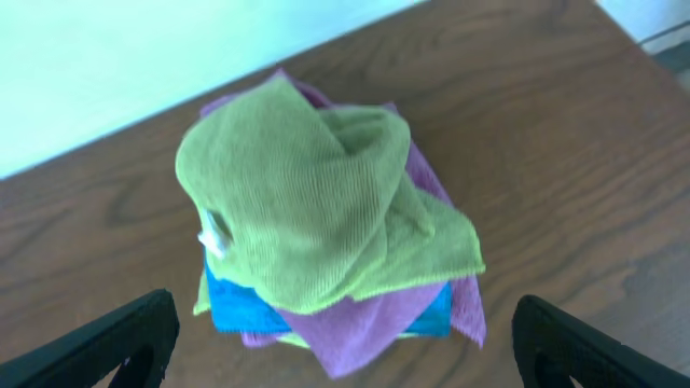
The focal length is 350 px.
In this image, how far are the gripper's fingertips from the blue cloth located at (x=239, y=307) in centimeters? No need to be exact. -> 19 cm
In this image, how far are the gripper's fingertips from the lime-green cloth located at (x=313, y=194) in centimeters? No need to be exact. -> 10 cm
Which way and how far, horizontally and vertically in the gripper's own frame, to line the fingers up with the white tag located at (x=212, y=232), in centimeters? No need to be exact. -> left: 9 cm, down: 5 cm
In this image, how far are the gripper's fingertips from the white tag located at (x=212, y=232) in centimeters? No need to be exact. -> 16 cm
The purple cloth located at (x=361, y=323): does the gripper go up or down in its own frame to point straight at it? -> down
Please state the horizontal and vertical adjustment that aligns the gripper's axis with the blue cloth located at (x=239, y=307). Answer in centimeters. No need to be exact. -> left: 8 cm, down: 12 cm
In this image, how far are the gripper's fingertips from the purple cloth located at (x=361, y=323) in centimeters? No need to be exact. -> 15 cm
